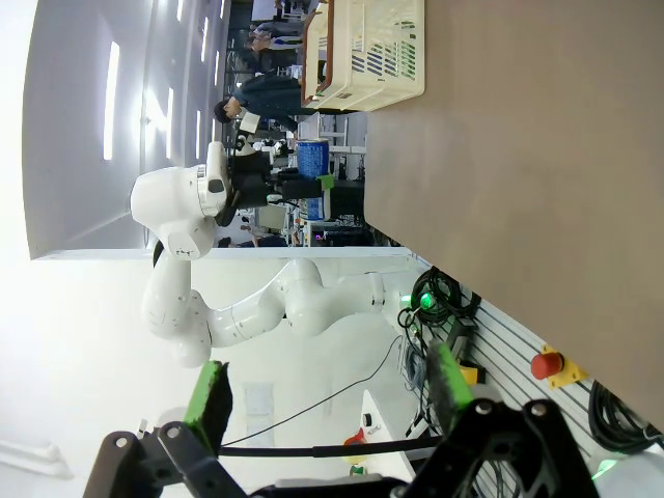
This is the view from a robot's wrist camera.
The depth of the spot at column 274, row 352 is one hundred ninety-seven centimetres.
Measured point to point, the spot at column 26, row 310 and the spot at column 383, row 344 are two hundred fourteen centimetres apart.
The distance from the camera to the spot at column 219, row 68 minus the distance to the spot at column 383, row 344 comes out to four hundred twelve centimetres.
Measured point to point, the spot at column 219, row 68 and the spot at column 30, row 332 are five hundred ninety-nine centimetres apart.
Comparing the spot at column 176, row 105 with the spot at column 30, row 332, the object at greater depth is the spot at column 176, row 105.
